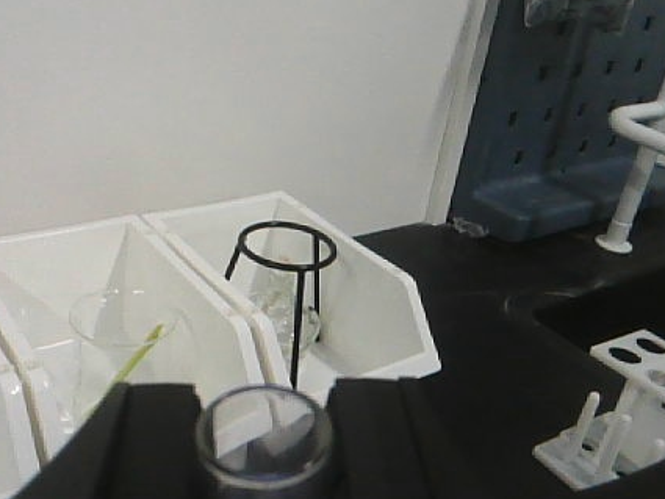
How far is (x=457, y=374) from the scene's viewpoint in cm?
72.9

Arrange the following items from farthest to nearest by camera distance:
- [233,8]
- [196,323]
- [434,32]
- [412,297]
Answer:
1. [434,32]
2. [233,8]
3. [412,297]
4. [196,323]

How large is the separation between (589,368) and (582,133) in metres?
0.445

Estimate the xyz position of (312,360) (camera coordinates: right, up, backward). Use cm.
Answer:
(-1.8, -10.2, -70.8)

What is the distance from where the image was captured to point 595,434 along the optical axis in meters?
0.629

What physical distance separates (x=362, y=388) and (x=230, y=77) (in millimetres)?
649

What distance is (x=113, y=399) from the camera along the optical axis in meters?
0.112

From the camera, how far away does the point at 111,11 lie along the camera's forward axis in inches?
24.78

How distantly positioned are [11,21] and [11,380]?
295mm

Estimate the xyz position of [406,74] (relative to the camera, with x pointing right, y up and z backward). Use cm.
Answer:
(8.3, 19.7, -88.1)

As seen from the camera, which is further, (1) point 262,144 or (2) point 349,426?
(1) point 262,144

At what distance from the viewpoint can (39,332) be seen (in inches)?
24.36

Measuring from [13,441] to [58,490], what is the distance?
1.284 feet

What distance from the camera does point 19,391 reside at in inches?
17.54

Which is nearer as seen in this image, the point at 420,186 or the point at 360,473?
the point at 360,473

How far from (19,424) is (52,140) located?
0.292 m

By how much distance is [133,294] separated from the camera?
629 mm

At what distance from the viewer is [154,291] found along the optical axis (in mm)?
614

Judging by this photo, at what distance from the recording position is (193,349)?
57.3cm

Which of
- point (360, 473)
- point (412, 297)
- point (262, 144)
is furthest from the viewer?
point (262, 144)

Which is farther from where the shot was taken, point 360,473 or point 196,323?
point 196,323

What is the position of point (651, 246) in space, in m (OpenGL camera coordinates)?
(0.413, 0.004, -1.053)

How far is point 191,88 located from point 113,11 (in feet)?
0.352
